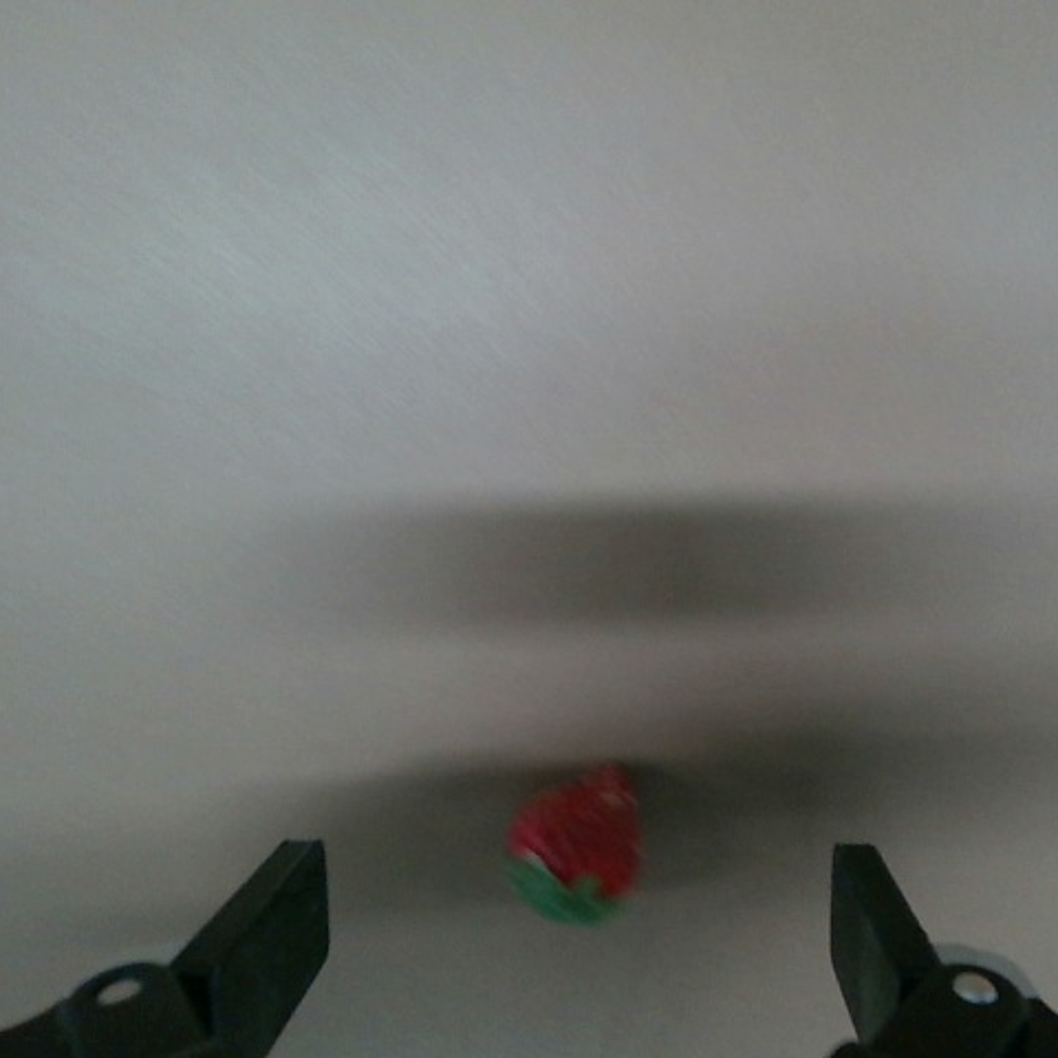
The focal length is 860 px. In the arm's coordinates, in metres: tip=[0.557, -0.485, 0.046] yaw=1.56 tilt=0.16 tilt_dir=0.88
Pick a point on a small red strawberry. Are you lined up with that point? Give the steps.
Small red strawberry: at (576, 838)
Where the gripper would land: (568, 747)
Gap right in the picture ≈ 0.000 m
Gap up in the picture ≈ -0.013 m
Picture right, in the arm's axes = (cos(yaw), sin(yaw)) = (cos(1.56), sin(1.56)) = (0.011, 1.000)
Picture up, in the arm's axes = (-sin(yaw), cos(yaw)) = (-1.000, 0.011)
Move = gap right * picture right + gap up * picture up = 0.000 * (0.011, 1.000) + (-0.013) * (-1.000, 0.011) = (0.013, 0.000) m
New position = tip + move = (0.557, -0.485) + (0.013, 0.000) = (0.570, -0.485) m
Length of the move = sqrt(0.013^2 + 0.000^2) = 0.013 m
Lined up (within 0.02 m)? 0.013 < 0.02, so yes
